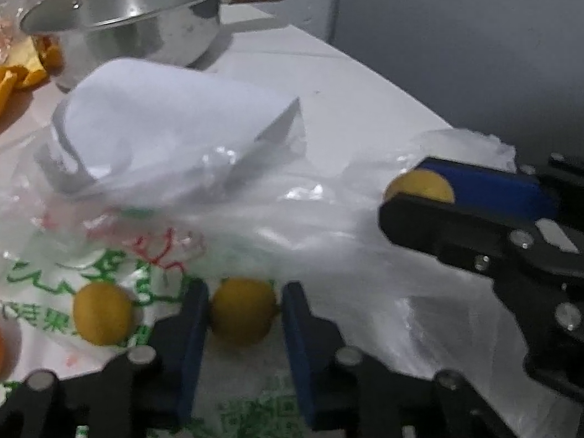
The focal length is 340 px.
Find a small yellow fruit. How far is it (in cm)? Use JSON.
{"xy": [243, 311], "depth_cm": 11.3}
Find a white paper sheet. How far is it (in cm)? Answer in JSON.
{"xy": [167, 116], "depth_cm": 10.6}
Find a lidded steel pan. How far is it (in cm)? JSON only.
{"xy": [145, 27], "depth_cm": 19.0}
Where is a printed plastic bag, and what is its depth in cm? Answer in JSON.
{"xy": [51, 318], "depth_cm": 12.6}
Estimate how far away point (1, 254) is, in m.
0.11
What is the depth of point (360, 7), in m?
0.39
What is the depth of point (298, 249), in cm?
14.2
